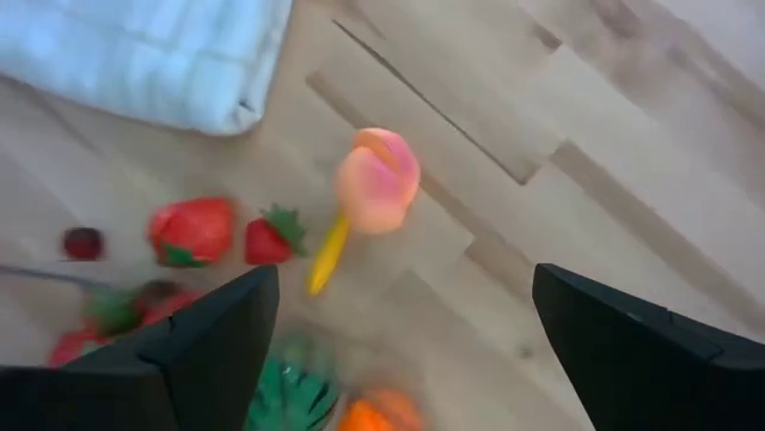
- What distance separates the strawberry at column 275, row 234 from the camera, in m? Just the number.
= 0.240
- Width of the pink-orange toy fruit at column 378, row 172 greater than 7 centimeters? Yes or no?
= No.
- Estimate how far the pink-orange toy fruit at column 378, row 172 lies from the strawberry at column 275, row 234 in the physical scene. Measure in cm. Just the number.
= 7.6
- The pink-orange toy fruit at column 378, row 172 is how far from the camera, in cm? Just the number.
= 21.9
